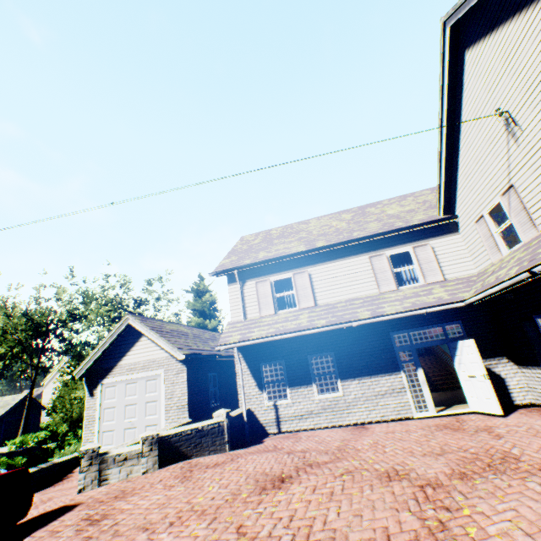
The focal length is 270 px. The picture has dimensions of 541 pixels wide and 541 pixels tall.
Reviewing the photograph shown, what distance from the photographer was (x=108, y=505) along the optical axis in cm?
539

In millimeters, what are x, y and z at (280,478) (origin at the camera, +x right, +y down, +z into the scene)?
(197, 4196, 5469)

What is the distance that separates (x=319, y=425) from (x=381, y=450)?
383cm

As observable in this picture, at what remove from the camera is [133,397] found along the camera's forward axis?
40.1ft

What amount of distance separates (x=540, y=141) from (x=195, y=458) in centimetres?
1199

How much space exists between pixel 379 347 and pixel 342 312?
6.38 feet

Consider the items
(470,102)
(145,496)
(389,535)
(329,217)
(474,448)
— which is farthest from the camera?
(329,217)

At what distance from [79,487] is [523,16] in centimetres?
1495

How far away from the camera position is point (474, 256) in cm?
1017

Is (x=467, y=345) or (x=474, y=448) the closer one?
(x=474, y=448)

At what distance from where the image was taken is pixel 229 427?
863cm

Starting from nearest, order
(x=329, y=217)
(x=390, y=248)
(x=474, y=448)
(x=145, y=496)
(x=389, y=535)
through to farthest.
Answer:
(x=389, y=535), (x=145, y=496), (x=474, y=448), (x=390, y=248), (x=329, y=217)

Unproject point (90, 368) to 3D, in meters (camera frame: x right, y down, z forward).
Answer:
(-8.70, 4.73, 13.09)

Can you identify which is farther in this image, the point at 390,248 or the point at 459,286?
the point at 390,248

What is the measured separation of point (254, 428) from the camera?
10.6m

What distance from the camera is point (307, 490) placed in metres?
4.71

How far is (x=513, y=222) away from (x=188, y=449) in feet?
37.4

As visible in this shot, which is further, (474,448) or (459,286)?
(459,286)

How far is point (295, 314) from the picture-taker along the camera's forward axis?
441 inches

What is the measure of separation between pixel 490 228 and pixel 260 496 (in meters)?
10.0

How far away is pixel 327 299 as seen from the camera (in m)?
11.4

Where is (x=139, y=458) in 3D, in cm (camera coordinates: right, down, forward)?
(-342, 492, 708)

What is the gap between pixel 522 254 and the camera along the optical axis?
22.8ft
